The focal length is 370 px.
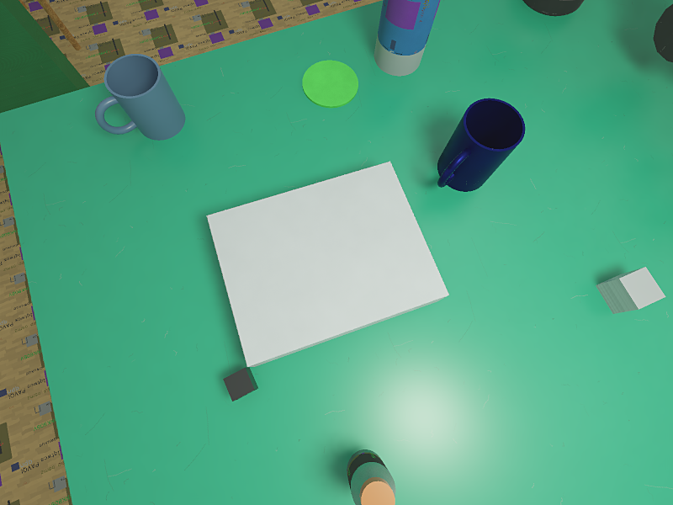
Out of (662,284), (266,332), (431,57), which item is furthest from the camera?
(431,57)

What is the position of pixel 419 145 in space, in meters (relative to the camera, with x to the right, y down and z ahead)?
(0.123, -0.160, 0.546)

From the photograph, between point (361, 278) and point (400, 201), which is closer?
point (361, 278)

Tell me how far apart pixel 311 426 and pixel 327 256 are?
19.9 centimetres

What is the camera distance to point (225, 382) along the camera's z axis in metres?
0.41

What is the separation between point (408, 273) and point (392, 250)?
34mm

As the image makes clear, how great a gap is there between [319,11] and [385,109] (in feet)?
5.33

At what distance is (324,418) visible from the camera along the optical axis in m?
0.43

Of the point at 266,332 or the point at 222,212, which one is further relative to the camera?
the point at 222,212

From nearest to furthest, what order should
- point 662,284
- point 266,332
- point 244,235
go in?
point 266,332, point 244,235, point 662,284

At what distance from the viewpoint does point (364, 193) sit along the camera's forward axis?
467 mm

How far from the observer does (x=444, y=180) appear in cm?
46.3

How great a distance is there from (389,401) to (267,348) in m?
0.16

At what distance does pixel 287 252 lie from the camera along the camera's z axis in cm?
43.9

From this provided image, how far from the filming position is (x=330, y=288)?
429mm

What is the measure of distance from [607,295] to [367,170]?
0.35 m

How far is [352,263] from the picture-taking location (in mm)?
438

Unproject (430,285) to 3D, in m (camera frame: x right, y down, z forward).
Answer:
(0.111, 0.039, 0.434)

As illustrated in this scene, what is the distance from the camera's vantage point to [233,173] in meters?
0.52

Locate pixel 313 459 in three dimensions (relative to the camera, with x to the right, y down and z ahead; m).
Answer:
(-0.026, 0.236, 0.418)

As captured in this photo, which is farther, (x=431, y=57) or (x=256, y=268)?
(x=431, y=57)

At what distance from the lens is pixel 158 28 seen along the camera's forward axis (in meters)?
1.77

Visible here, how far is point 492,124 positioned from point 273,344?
39.4 cm
